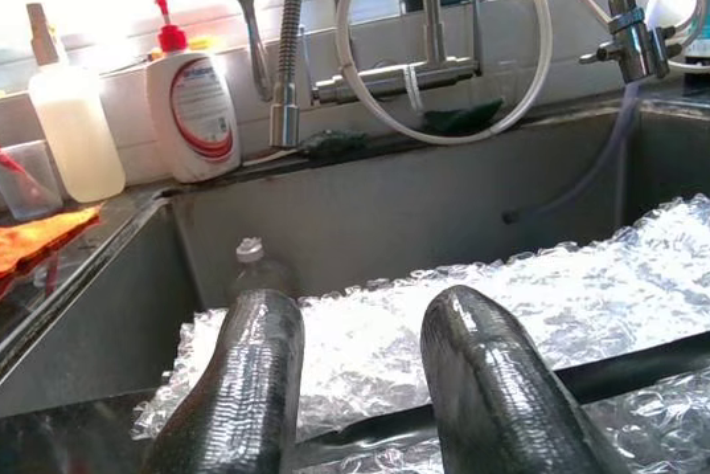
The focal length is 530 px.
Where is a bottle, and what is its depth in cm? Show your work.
Pixel: (193, 117)
Edges: (147, 95), (223, 76)
Span in pixels = √((223 - 147)² + (95 - 76)²) = 78 px
Real span ≈ 8.2 cm
Depth = focal length · real span / span in pixels = 530 · 8.2 / 78 = 55.7 cm
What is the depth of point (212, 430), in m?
0.06
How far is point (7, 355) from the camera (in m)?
0.27
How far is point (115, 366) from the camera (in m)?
0.38
